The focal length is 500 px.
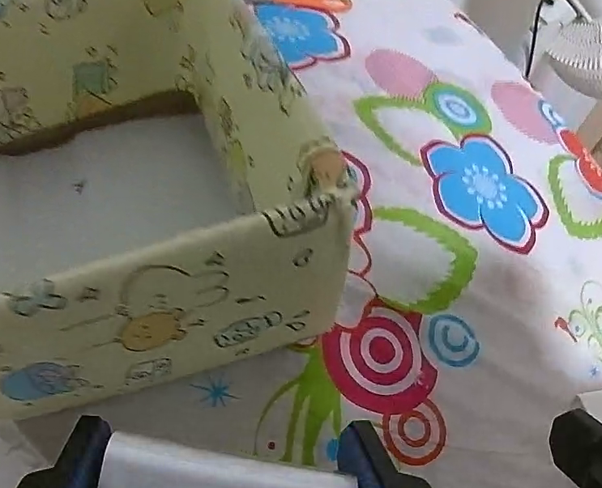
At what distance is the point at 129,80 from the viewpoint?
23.1 centimetres

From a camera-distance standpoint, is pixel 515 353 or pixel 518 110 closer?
pixel 515 353

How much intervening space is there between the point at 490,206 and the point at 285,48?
0.555 ft

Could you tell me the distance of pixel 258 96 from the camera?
16.9 centimetres

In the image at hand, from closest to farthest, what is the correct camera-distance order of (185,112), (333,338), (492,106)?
(333,338) < (185,112) < (492,106)

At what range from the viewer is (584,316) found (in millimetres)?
249

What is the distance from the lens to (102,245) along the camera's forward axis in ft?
0.707

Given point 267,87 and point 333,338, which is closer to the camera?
point 267,87

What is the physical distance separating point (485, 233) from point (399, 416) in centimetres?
11.7

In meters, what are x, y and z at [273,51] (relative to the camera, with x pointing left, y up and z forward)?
(0.008, 0.066, 0.162)

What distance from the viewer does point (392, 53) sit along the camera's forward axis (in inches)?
13.39

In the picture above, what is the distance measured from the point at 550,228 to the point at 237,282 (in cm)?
22.4

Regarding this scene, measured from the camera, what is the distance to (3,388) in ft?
0.436

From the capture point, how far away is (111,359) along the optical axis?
0.476 feet

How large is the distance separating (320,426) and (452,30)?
0.336 metres

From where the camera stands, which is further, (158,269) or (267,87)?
(267,87)

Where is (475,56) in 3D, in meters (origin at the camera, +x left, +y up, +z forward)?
(-0.143, 0.151, 0.362)

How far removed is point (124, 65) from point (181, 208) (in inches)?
3.06

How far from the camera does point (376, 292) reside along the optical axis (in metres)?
0.233

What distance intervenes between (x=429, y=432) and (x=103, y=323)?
0.485 ft

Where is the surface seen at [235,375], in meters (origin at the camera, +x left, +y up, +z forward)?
(0.027, -0.055, 0.201)

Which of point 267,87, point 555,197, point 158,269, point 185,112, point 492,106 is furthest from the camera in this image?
point 492,106

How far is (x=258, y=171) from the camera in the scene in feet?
0.609
